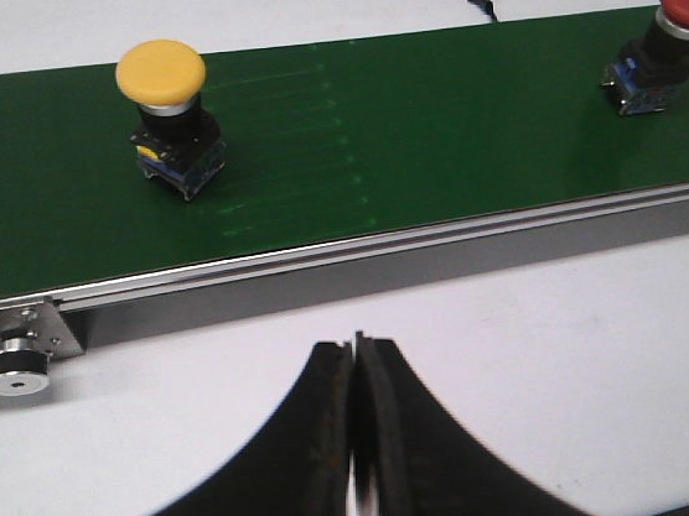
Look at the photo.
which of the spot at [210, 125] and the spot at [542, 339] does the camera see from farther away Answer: That would be the spot at [542, 339].
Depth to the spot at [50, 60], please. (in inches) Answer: Its depth is about 18.1 in.
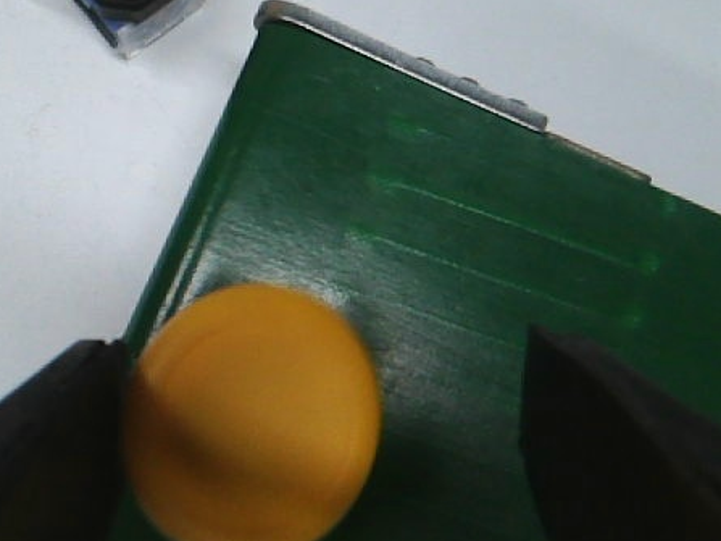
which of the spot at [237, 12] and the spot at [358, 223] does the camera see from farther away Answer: That would be the spot at [237, 12].
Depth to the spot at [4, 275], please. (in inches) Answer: Its depth is about 9.9 in.
